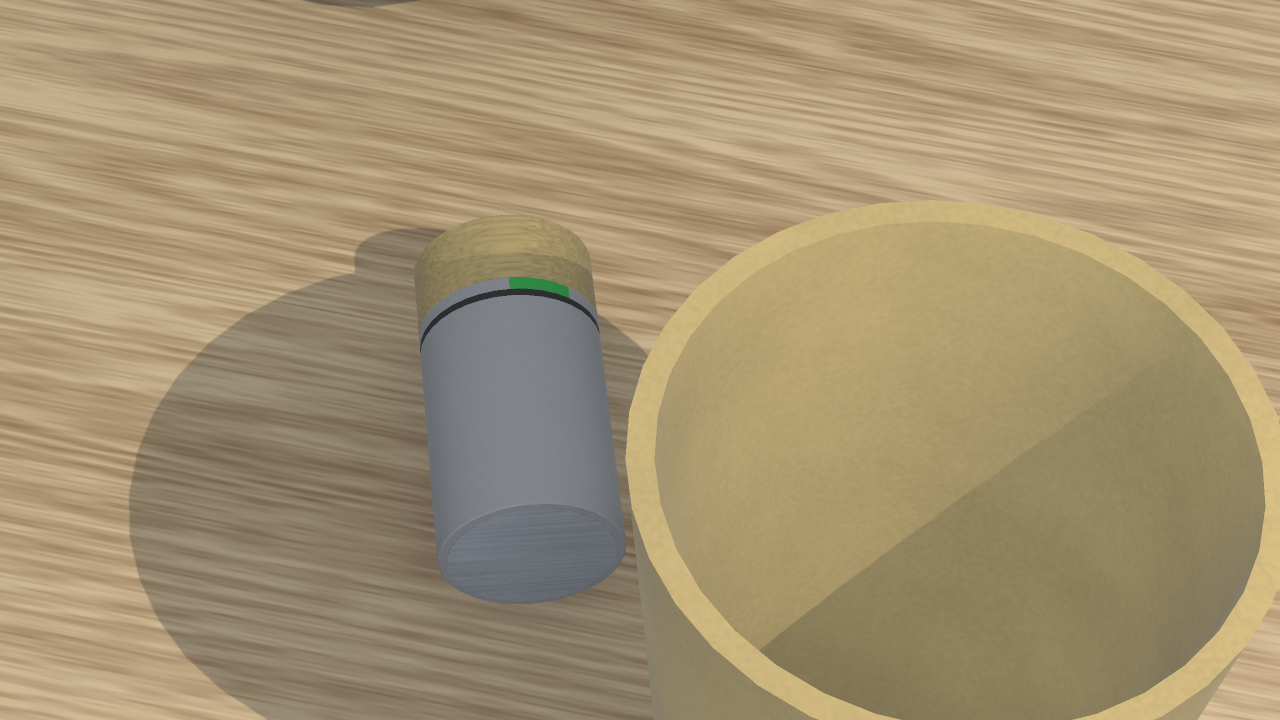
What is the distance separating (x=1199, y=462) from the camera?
32.4 cm

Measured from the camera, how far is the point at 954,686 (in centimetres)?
38.5

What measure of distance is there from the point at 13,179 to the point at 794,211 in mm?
121

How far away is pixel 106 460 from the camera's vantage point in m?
0.427

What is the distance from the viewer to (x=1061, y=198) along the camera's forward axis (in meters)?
0.463

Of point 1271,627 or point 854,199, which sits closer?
point 1271,627

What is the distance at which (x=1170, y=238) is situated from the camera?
0.459 m

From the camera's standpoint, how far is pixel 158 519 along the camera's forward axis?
42.1 centimetres

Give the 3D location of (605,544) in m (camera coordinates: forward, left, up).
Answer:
(0.404, 0.005, -0.025)

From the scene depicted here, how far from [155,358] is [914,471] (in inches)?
5.23

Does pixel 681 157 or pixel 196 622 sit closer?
pixel 196 622

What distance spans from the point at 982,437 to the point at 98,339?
0.494ft

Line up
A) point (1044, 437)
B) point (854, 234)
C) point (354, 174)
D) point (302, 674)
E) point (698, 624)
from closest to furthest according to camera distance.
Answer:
point (698, 624) → point (854, 234) → point (1044, 437) → point (302, 674) → point (354, 174)

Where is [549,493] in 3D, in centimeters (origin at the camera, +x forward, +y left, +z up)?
(39.6, 1.2, -1.8)

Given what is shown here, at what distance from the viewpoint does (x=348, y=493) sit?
1.394 feet

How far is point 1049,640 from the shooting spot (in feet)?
1.201

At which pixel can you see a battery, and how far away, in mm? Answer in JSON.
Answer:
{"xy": [517, 412], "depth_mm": 403}

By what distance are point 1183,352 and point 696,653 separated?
0.214ft
